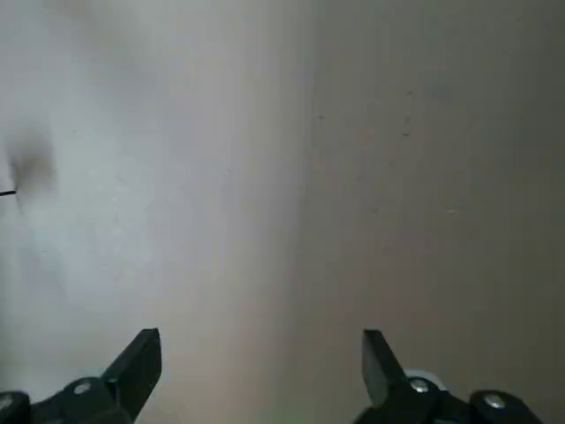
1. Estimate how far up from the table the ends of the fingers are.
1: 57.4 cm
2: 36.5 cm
2
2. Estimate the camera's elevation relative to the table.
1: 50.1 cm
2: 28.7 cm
1
